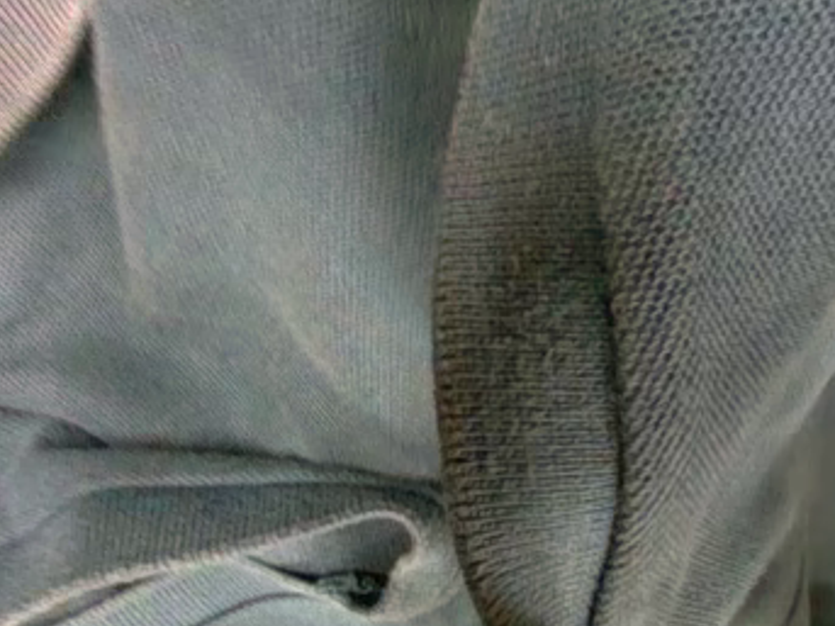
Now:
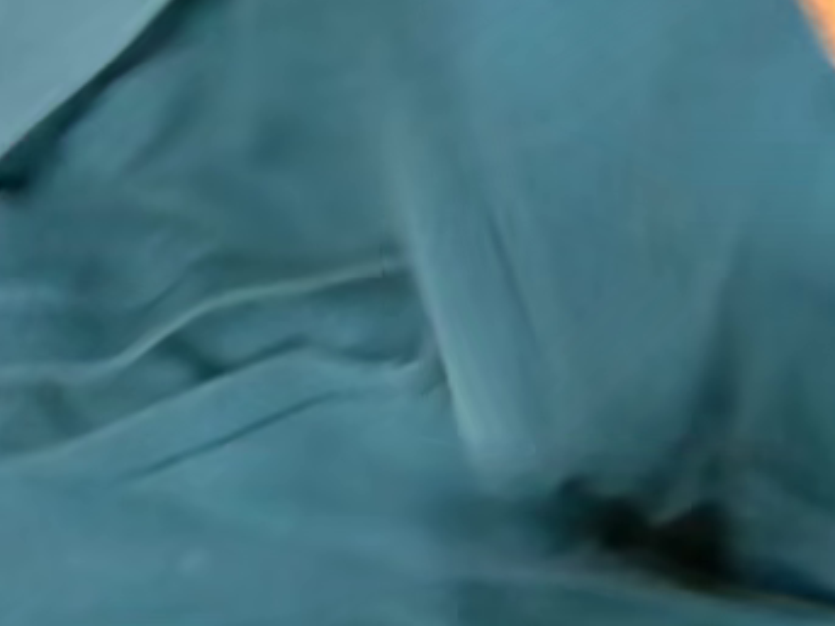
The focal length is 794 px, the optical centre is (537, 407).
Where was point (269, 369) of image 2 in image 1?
[183, 576]
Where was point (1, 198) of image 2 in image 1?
out of view
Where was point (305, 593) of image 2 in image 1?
out of view
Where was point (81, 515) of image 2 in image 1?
out of view
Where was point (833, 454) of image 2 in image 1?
out of view
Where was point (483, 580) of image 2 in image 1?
out of view
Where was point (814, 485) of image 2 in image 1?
out of view
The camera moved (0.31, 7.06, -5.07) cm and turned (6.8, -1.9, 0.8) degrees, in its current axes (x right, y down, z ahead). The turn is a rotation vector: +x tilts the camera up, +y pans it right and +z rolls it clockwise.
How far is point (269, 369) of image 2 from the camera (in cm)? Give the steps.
Same point in image 1: (183, 576)
Lens distortion: small
Corrected for the turn = (183, 576) rotated by (-6.8, 1.9, -0.8) degrees = (206, 679)
Shift in y = 679 − 369 = 310 px
Pixels from centre = 679 − 407 = 272 px
Depth = (focal length × move down − pixels from centre × move ahead) / shift = (794 × 7.06 − 272 × (-5.07)) / 310 = (5605.64 − (-1379.04)) / 310 = 6984.68 / 310 = 22.5 cm
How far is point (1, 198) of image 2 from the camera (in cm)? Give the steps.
Same point in image 1: out of view, so can't triangulate
Estimated depth ≈ 19.6 cm
